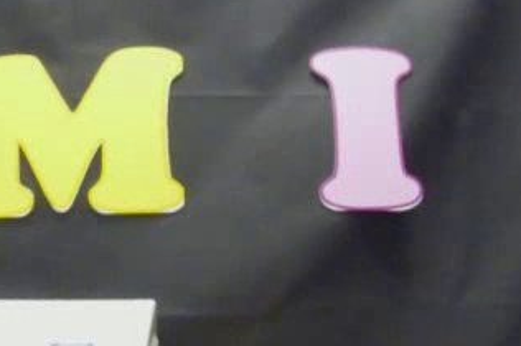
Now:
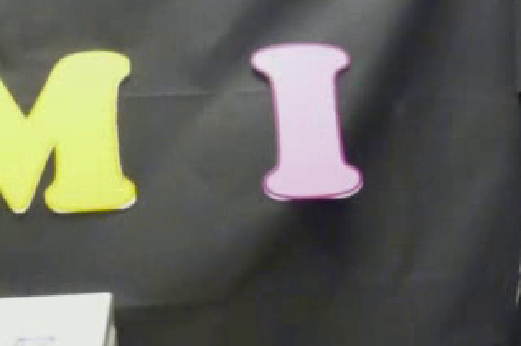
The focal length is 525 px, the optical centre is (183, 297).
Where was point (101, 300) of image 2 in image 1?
[143, 307]
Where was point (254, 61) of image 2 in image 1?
[313, 64]
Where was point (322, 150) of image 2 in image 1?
[381, 160]
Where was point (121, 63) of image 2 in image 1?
[173, 60]
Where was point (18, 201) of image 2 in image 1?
[61, 200]
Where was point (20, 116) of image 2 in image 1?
[66, 111]
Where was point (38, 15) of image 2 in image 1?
[88, 8]
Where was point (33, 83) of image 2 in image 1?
[81, 77]
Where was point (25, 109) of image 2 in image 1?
[72, 104]
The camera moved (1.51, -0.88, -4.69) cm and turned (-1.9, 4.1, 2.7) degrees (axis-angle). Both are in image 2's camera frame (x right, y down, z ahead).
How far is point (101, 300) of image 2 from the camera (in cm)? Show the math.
In image 1: (143, 307)
Lens distortion: small
Without the rotation = (143, 307) rotated by (1.9, -4.1, -2.7) degrees = (105, 292)
Disparity in y = 292 - 300 = -8 px, too small to triangulate
Estimated depth ≈ 71.4 cm
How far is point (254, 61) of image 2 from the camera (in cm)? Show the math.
In image 1: (313, 64)
Lens distortion: too large to triangulate
Estimated depth ≈ 74.9 cm
